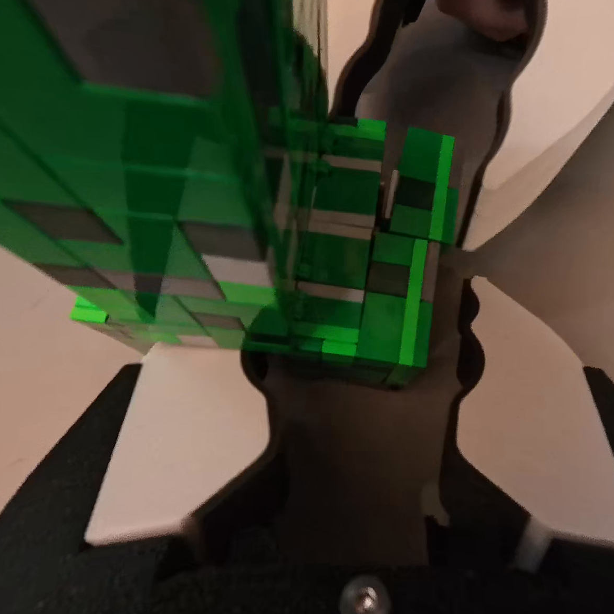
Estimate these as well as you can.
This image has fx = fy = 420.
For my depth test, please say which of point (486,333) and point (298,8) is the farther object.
point (486,333)
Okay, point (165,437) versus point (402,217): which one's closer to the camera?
point (165,437)
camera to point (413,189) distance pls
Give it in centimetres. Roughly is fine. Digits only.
11
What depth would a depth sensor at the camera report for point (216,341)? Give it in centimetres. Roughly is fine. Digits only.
9
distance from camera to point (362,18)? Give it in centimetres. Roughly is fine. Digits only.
11
